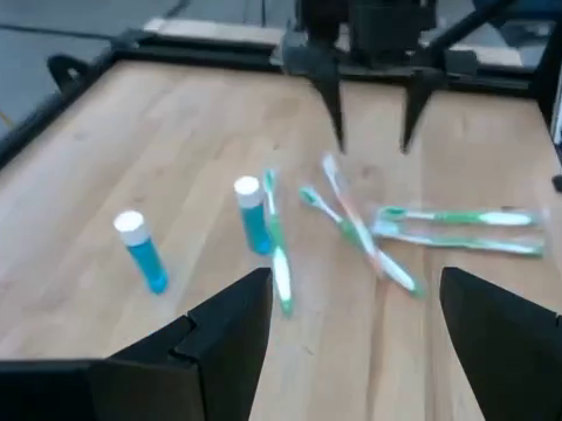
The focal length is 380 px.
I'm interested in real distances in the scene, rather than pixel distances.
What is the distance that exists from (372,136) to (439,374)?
1.082ft

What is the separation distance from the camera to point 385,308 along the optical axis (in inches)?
13.93

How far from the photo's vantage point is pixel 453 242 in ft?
1.291

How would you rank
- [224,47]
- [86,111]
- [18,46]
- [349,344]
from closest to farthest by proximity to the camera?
[349,344], [86,111], [224,47], [18,46]

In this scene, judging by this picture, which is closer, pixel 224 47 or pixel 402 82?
pixel 402 82

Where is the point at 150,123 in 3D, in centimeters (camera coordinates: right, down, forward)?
(-18.9, -12.7, 57.6)

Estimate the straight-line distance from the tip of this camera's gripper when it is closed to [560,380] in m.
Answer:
0.057

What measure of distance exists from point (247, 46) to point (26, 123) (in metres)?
0.368

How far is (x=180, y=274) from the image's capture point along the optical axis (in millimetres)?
398

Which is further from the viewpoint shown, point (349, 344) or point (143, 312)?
point (143, 312)

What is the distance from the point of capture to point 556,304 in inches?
13.40

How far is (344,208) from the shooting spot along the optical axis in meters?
0.441

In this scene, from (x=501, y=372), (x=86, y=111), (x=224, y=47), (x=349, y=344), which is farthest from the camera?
(x=224, y=47)

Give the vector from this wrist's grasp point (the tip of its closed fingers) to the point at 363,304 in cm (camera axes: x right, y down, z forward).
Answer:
(5.8, 7.0, 25.0)

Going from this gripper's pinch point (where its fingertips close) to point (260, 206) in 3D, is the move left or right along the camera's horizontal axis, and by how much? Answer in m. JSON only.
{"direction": "left", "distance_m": 0.040}

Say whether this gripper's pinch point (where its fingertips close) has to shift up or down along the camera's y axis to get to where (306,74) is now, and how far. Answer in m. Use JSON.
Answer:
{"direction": "up", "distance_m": 0.146}

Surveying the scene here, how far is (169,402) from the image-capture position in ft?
0.170

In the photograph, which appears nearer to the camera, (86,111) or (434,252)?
(434,252)

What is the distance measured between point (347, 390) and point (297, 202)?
216mm

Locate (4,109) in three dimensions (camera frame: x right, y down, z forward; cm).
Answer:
(-146.6, -53.9, 217.4)

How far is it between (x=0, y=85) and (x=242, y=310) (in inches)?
112.63

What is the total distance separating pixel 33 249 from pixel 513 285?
1.650 ft

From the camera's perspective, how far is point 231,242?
1.377 feet

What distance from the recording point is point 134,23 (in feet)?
9.369

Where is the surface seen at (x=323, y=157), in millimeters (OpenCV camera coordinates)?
(58, -71, 505)

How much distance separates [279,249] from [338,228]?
0.072 meters

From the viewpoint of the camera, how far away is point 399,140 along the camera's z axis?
51.9 centimetres
